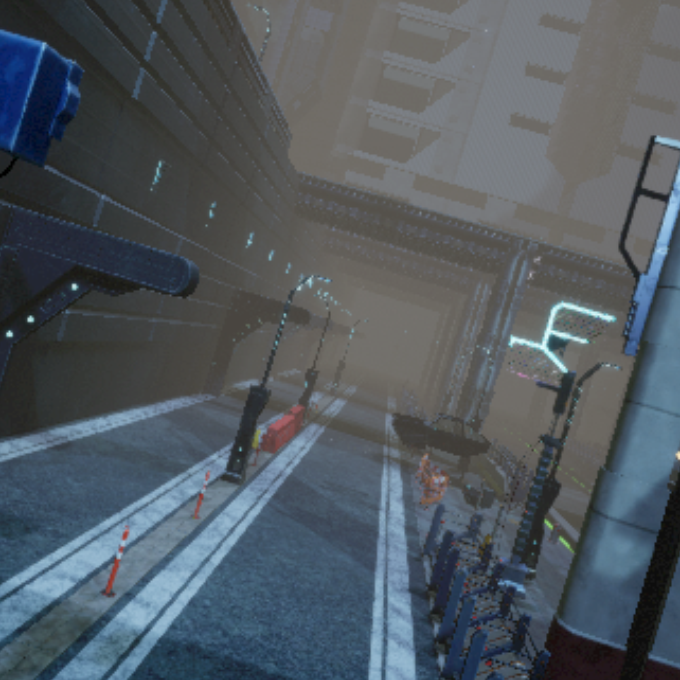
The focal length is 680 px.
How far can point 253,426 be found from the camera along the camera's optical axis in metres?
17.7

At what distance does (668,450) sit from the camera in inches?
399

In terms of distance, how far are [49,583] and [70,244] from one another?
236 inches

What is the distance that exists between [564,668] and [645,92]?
259 feet

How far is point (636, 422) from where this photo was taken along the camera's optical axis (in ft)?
33.4

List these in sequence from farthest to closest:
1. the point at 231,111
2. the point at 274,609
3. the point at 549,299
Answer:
1. the point at 549,299
2. the point at 231,111
3. the point at 274,609

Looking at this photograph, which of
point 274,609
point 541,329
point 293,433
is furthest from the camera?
point 541,329

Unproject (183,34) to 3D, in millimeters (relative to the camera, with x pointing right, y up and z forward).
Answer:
(-4055, 7916, 17383)

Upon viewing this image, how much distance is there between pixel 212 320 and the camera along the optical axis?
28.6 metres

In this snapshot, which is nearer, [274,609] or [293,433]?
[274,609]

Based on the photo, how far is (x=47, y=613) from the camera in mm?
8819

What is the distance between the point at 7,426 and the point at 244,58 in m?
15.7

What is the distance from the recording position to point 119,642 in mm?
8591

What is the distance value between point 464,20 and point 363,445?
64.2 metres

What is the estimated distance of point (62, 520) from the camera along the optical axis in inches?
466

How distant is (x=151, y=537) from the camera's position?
1221 centimetres

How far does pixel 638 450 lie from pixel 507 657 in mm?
3605

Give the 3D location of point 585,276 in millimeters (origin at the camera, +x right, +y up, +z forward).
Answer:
(13442, 3517, 36742)

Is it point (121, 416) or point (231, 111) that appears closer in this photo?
point (121, 416)

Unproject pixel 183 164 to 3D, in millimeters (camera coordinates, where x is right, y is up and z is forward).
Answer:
(-4790, 5404, 20664)

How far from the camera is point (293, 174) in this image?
35264 millimetres

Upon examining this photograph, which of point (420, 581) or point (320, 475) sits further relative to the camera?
point (320, 475)

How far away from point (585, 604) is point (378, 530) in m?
7.44
